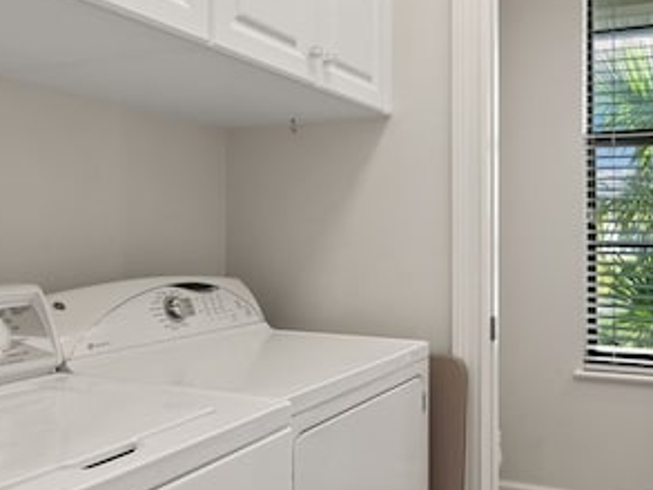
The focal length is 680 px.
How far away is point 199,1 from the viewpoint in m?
1.29

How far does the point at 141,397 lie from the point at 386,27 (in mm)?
1246

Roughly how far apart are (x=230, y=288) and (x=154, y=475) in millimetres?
1103

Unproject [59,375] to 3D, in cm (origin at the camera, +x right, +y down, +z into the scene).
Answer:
(-50, 25, 138)

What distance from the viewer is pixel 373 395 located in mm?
1477

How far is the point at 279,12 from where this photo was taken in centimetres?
150

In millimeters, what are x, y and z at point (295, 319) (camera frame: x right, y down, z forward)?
(-87, 228, 2127)

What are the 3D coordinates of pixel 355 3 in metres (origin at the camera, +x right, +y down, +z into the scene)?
(0.08, -0.64, 1.79)

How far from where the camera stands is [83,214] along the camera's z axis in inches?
70.2

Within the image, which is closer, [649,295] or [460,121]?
[460,121]

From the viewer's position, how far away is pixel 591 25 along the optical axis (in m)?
2.69

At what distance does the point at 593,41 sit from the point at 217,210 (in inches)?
66.6

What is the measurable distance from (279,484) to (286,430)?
0.27 feet

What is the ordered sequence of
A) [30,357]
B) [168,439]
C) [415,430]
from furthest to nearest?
[415,430] > [30,357] > [168,439]

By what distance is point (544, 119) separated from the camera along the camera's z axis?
2763mm

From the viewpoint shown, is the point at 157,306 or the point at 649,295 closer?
the point at 157,306

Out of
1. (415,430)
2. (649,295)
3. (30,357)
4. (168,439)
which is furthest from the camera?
(649,295)

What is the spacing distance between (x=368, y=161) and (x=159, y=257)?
66 centimetres

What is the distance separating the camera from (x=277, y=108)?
1.87 meters

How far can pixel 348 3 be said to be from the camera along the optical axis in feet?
5.77

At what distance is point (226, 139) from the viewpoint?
2247 mm

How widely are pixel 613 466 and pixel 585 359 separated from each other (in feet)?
1.43

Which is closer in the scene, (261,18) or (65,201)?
(261,18)
